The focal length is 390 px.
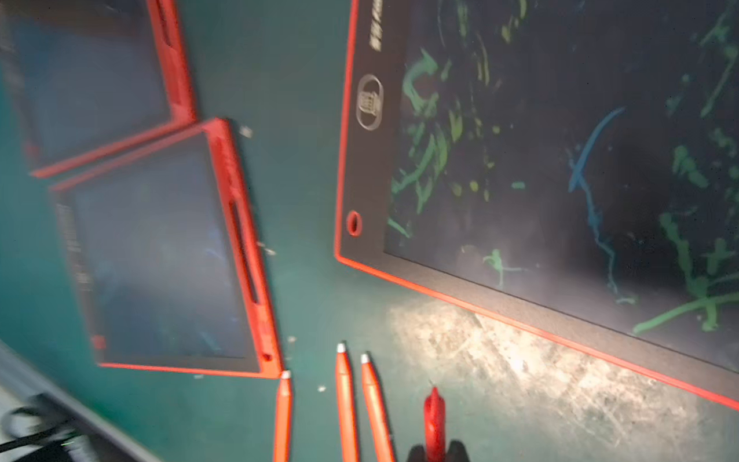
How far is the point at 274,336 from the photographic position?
0.245 metres

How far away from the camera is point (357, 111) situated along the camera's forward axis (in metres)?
0.187

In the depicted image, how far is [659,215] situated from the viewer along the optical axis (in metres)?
0.119

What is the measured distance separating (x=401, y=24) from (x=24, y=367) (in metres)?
0.567

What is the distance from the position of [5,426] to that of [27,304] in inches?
4.91

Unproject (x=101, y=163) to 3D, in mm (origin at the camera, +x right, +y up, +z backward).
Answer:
(-195, 45, -328)

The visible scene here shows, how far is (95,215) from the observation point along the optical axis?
34.8 centimetres

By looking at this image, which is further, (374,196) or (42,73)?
(42,73)

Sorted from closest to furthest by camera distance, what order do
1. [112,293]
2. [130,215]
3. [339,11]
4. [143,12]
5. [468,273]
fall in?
[468,273] → [339,11] → [143,12] → [130,215] → [112,293]

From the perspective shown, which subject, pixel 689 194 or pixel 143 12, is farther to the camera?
pixel 143 12

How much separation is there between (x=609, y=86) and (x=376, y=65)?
0.317 feet

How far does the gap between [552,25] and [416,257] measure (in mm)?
101

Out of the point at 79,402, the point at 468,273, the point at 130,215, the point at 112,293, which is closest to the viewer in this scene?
the point at 468,273

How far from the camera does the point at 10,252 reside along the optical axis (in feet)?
1.536

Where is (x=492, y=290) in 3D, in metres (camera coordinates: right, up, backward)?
(0.053, -0.023, -0.159)

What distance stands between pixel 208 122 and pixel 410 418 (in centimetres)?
19.4

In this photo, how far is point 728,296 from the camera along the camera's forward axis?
110 millimetres

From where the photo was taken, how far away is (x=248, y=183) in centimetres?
24.0

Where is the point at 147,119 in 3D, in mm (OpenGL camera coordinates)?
(-141, 67, -284)

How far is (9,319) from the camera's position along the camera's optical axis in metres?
0.504

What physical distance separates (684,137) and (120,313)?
0.393 m

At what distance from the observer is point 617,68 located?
12.2 cm
